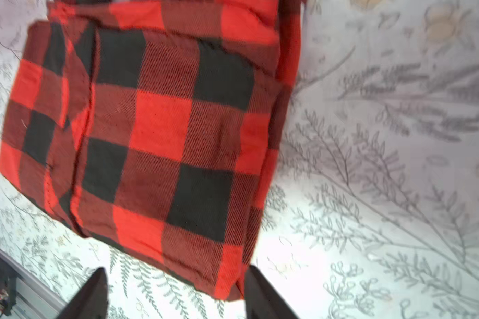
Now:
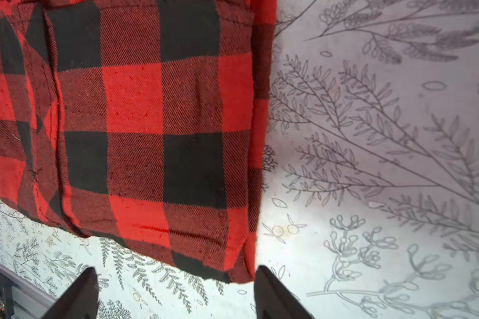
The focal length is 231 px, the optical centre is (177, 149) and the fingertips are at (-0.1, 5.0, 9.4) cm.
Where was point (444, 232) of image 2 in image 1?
[435, 292]
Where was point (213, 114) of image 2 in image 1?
[229, 157]
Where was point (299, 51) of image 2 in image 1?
[317, 109]
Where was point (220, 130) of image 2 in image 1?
[233, 171]
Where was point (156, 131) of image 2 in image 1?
[174, 158]
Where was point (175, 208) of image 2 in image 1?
[174, 231]
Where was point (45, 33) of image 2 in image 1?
[92, 47]
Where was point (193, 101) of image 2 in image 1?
[214, 141]
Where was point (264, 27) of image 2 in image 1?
[285, 88]
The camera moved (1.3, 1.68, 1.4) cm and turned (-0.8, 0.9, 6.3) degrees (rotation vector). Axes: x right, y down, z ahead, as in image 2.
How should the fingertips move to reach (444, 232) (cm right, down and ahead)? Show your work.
Match in image 1: (435, 292)
Lens distortion: small, but non-square pixels can throw off triangulation
Depth: about 11.2 cm
Right of the camera: about 13.0 cm
Down from the camera: about 3.8 cm
From the fingertips = (right, down, depth) - fingertips = (13.0, 3.8, 11.2) - (-0.1, 5.0, 9.4) = (13.1, -1.2, 1.8) cm
Would closing now pinch that exact spot? no
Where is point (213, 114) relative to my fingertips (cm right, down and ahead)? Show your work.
Match in image 1: (229, 157)
Lens distortion: small, but non-square pixels can throw off triangulation
Depth: about 13.6 cm
Right of the camera: about 2.1 cm
Down from the camera: about -1.9 cm
From the fingertips = (right, down, depth) - fingertips = (2.1, -1.9, 13.6) - (-0.1, 5.0, 9.4) = (2.2, -6.9, 4.2) cm
Would closing now pinch that exact spot? no
